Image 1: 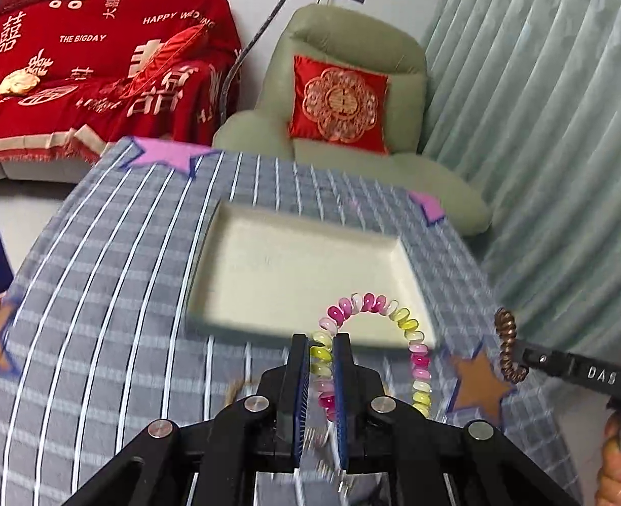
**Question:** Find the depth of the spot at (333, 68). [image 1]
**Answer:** approx. 1117 mm

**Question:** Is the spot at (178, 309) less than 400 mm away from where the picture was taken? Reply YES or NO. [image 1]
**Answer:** YES

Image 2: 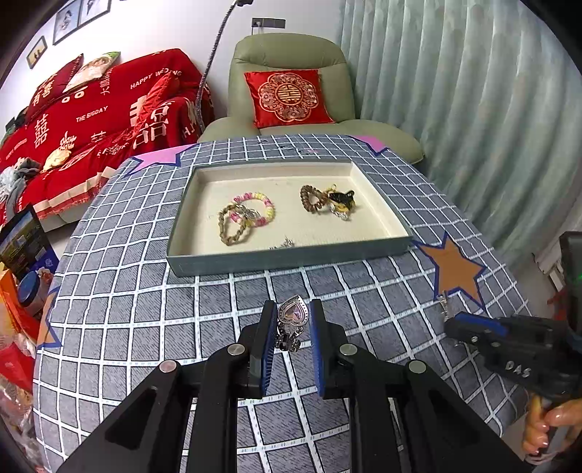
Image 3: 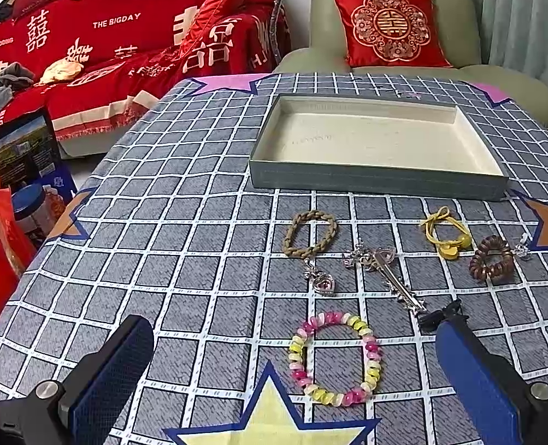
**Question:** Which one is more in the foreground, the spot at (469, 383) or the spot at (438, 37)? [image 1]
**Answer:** the spot at (469, 383)

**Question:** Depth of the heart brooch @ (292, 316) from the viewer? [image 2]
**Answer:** approx. 116 mm

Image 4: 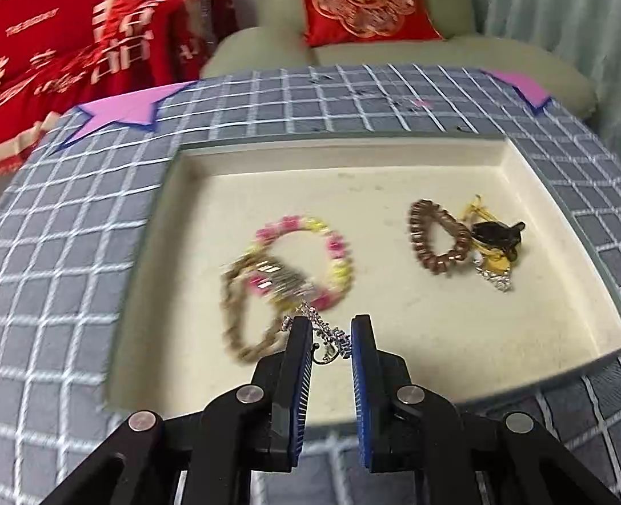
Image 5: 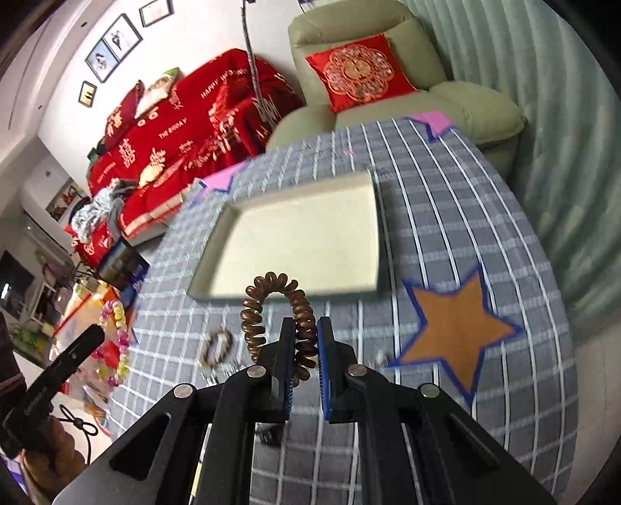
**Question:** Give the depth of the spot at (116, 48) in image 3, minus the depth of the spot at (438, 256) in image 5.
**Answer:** 1252 mm

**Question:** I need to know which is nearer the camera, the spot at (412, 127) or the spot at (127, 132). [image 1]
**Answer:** the spot at (127, 132)

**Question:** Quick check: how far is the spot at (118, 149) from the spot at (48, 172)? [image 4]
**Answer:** approx. 97 mm

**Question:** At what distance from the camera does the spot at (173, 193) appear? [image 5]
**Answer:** approx. 1214 mm

